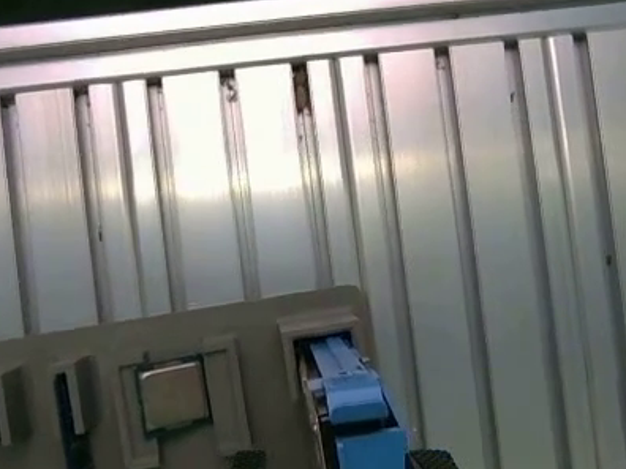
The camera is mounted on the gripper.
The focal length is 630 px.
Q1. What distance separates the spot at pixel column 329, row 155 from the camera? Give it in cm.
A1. 34.6

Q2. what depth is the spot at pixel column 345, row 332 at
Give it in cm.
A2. 30.9

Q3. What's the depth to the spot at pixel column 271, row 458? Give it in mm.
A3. 329

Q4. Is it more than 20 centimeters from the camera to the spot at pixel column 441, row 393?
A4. Yes.

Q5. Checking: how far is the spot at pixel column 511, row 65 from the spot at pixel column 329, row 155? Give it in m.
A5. 0.118

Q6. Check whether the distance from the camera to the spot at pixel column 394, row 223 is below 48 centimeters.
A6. Yes.

